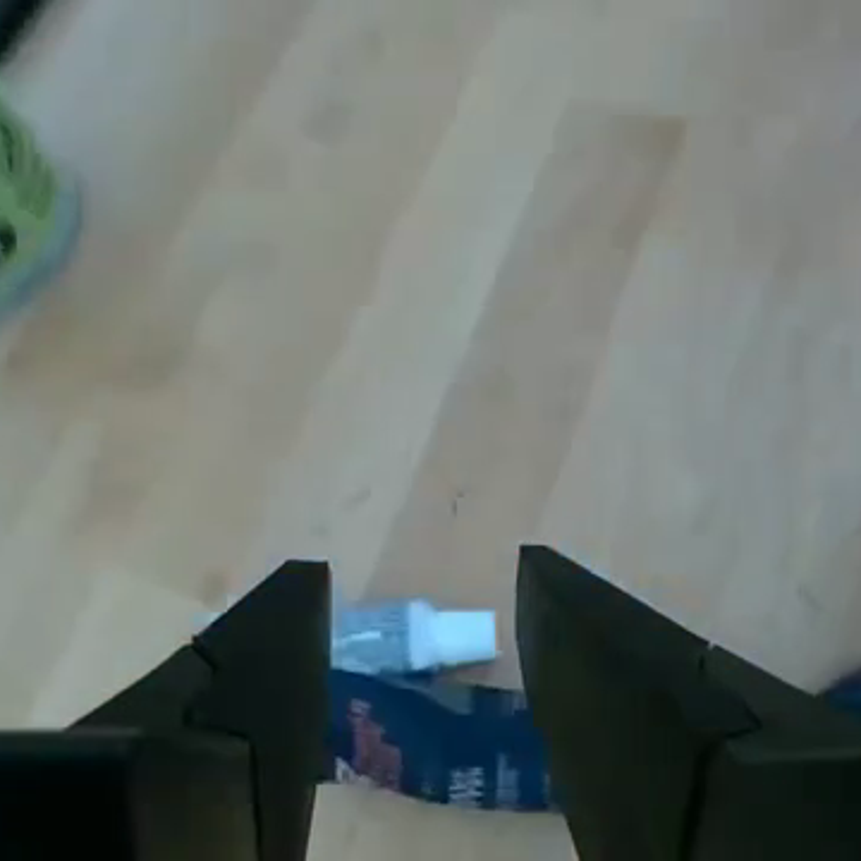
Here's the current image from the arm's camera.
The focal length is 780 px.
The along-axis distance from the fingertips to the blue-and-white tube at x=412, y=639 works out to 11 cm.
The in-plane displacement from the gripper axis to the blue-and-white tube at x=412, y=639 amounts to 1 cm to the right and 9 cm down.
